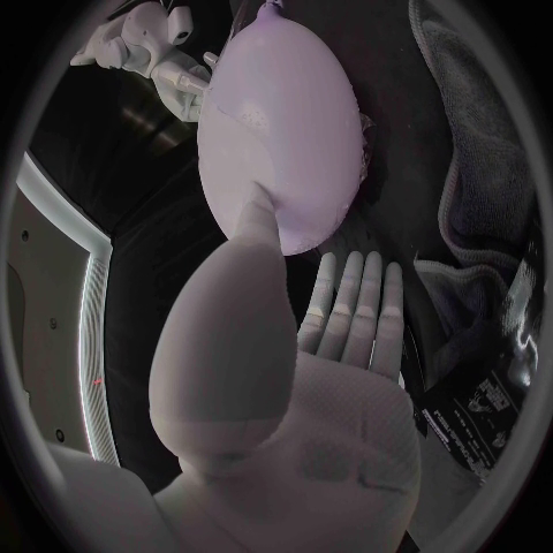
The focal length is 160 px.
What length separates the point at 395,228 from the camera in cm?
11.5

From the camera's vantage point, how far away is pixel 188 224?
2.609ft

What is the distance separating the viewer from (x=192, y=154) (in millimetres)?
913

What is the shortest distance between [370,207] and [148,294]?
105.6 cm

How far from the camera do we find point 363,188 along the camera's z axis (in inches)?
5.55

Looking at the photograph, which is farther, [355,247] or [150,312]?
[150,312]

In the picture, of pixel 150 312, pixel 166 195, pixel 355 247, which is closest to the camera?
pixel 355 247

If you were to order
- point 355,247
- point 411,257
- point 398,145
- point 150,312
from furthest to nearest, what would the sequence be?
point 150,312, point 355,247, point 411,257, point 398,145

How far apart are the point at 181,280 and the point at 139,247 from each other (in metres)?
0.536

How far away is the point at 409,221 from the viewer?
0.316ft

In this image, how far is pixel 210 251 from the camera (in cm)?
72.1

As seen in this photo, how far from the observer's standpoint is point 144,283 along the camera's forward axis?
0.753m

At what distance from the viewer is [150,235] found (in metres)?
0.845

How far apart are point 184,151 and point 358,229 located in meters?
1.253

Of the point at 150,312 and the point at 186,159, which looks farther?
the point at 186,159

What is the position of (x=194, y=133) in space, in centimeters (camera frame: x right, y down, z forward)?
(-60.3, -82.4, 83.1)

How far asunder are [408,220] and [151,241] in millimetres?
1211

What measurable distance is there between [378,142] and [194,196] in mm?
1018

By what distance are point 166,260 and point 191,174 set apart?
1.711 feet

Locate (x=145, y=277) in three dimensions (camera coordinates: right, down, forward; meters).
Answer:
(-0.828, -0.007, 0.765)

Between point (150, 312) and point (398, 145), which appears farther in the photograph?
point (150, 312)

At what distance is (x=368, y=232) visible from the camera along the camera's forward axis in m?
0.161

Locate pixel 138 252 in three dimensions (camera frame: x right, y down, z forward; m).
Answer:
(-0.981, -0.143, 0.829)
